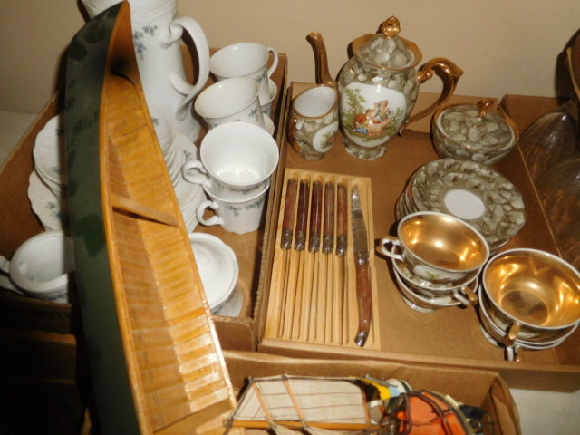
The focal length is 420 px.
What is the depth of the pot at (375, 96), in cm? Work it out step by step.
Edge pixels: (315, 31), (371, 158)
True span ≈ 19.4 cm
Apparent span = √((371 - 315)² + (158 - 31)²) = 139 px
Distance = focal length · true span / apparent span = 420 · 19.4 / 139 = 58.6 cm
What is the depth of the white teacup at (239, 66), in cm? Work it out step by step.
Edge pixels: (209, 67), (277, 67)
True span ≈ 10.0 cm
Apparent span = 277 - 209 = 68 px
Distance = focal length · true span / apparent span = 420 · 10.0 / 68 = 61.8 cm
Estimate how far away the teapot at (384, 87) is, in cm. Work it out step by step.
Edge pixels: (318, 32), (373, 158)
True span ≈ 19.3 cm
Apparent span = √((373 - 318)² + (158 - 32)²) = 137 px
Distance = focal length · true span / apparent span = 420 · 19.3 / 137 = 59.2 cm
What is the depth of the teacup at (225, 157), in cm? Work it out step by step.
Edge pixels: (257, 125), (213, 196)
True span ≈ 9.8 cm
Apparent span = √((257 - 213)² + (196 - 125)²) = 84 px
Distance = focal length · true span / apparent span = 420 · 9.8 / 84 = 49.0 cm
